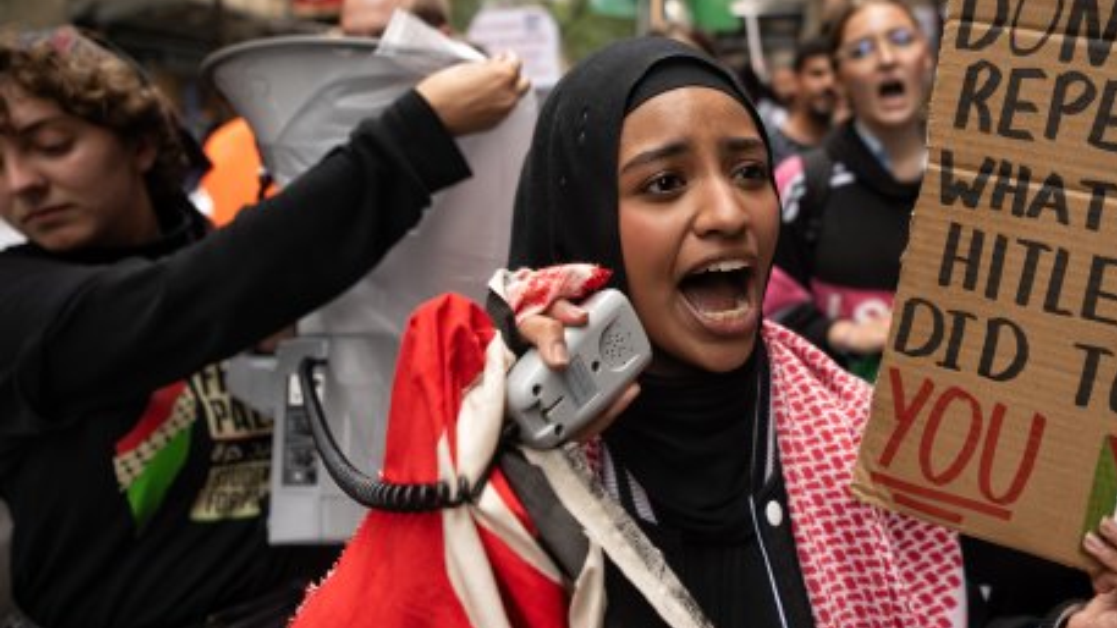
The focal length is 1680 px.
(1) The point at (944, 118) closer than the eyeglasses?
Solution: yes
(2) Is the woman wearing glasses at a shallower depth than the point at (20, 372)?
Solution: no
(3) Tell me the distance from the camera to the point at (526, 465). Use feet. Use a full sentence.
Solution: Relative to the camera, the point at (526, 465) sits at a depth of 4.6 ft.
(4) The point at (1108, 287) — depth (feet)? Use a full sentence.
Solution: The range from the camera to the point at (1108, 287) is 4.6 ft.
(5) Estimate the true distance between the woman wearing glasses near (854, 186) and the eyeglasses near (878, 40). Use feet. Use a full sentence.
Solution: Measured point to point, the woman wearing glasses near (854, 186) and the eyeglasses near (878, 40) are 1.3 ft apart.
